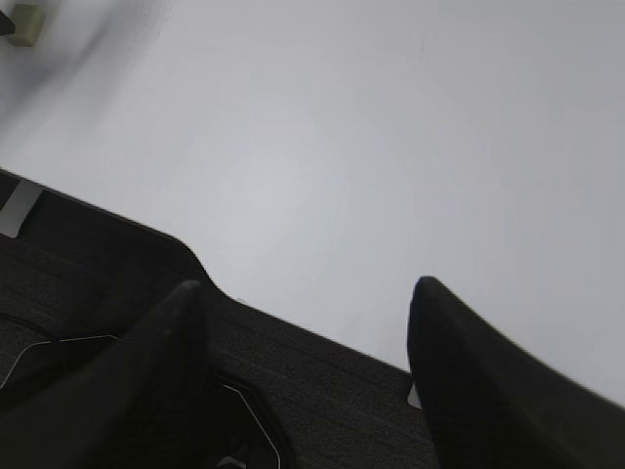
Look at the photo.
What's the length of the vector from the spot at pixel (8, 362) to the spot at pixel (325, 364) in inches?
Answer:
roughly 24.8 in
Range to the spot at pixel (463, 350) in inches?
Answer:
roughly 3.4 in
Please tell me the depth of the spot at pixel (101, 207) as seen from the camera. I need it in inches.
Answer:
roughly 13.3 in
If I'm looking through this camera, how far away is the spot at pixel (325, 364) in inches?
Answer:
roughly 38.4 in
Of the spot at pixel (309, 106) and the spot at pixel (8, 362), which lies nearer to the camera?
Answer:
the spot at pixel (309, 106)
